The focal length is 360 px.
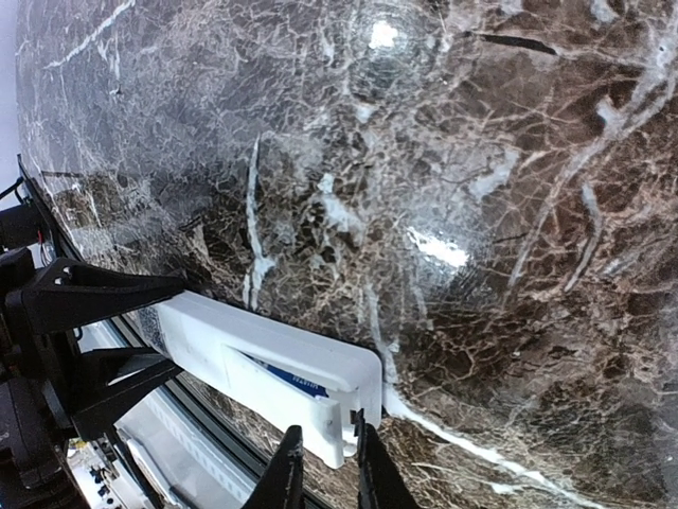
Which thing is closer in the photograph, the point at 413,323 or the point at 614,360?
the point at 614,360

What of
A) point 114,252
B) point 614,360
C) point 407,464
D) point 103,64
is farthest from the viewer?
point 114,252

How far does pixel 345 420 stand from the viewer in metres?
0.105

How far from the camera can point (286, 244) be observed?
4.92 inches

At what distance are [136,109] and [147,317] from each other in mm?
110

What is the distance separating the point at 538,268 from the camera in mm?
77

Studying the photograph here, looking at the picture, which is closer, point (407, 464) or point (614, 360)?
point (614, 360)

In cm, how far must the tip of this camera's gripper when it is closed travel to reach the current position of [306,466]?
10.4

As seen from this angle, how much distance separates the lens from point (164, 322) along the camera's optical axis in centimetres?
16.4

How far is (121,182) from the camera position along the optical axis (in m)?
0.195

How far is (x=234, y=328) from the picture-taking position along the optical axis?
136 millimetres

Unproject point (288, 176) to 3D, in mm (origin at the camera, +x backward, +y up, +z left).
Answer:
(-114, 25, 13)

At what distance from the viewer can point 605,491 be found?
78mm

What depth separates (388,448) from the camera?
130mm

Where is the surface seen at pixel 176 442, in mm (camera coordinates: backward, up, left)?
(-314, -191, 155)

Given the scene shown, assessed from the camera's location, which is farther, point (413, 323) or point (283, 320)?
point (283, 320)

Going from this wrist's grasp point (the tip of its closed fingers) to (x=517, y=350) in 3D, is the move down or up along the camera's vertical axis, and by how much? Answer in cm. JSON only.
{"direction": "up", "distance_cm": 2.6}

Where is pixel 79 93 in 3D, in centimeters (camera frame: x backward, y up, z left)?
(-20.7, 11.9, 18.4)

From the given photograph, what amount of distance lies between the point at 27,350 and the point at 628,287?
211mm

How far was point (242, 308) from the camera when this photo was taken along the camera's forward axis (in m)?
0.155

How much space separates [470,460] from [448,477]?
0.016 m

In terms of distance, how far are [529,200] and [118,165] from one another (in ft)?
0.704

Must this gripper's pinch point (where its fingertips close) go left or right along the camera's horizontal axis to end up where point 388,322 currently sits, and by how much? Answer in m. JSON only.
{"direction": "right", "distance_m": 0.018}

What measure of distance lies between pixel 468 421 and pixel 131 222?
0.682 feet

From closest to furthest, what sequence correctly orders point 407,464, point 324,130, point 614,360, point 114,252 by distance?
point 614,360
point 324,130
point 407,464
point 114,252

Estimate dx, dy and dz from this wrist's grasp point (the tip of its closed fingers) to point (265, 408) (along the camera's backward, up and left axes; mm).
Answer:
(-31, -5, 24)

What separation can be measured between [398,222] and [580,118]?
0.177ft
